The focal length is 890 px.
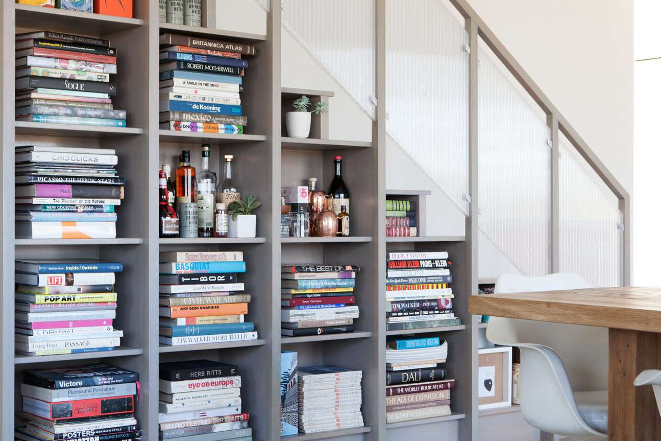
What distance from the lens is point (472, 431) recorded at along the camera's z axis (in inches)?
157

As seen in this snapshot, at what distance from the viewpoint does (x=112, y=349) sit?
3080 mm

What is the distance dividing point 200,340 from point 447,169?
55.4 inches

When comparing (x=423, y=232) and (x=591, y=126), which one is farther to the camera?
(x=591, y=126)

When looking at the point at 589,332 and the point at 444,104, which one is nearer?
the point at 589,332

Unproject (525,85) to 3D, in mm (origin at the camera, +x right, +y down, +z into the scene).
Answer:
(925, -639, 4258)

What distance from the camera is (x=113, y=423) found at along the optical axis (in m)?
3.06

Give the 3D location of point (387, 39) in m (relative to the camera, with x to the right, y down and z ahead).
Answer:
(0.24, -0.77, 3.81)

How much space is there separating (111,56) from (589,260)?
257cm

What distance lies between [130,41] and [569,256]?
238 cm

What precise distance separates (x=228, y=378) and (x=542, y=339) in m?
1.21

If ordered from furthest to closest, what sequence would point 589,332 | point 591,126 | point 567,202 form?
point 591,126 > point 567,202 > point 589,332

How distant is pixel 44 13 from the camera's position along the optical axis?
2949 mm

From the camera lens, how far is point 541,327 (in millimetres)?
2816

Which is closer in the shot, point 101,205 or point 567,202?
point 101,205

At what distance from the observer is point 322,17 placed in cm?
361

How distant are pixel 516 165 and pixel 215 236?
1.61 meters

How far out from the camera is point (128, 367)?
319 centimetres

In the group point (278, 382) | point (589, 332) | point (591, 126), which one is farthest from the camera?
point (591, 126)

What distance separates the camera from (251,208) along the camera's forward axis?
3400 mm

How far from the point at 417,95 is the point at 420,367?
1190 mm

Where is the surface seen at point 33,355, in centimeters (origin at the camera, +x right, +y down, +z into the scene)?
(-97, 44, 290)

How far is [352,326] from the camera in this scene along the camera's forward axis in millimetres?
3737
